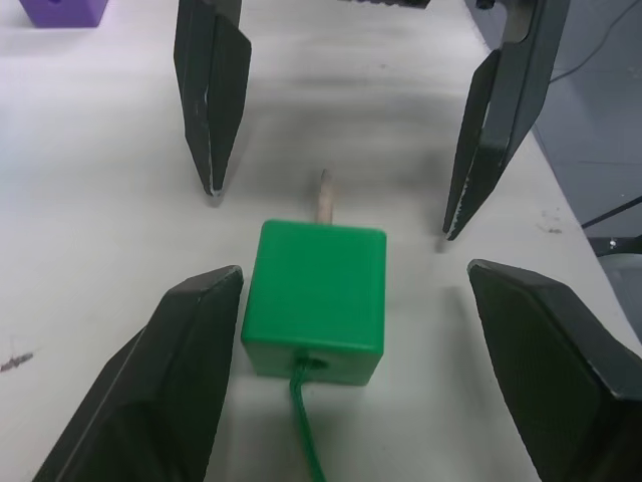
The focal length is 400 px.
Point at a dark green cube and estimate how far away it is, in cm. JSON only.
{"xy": [316, 297], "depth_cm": 8.3}
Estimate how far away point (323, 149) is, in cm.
14.3
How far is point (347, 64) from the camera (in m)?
0.174
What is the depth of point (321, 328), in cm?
7.9
